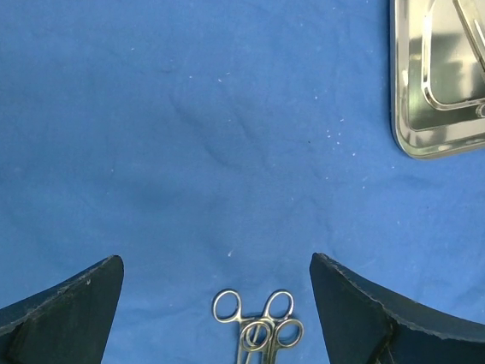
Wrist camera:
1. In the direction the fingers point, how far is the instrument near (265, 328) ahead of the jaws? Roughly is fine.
Still 28mm.
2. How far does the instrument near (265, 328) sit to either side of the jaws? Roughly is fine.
Roughly 34mm to the right for the instrument near (265, 328).
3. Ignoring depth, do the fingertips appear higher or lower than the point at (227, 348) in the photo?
The fingertips are higher in the photo.
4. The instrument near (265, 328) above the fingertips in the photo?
No.
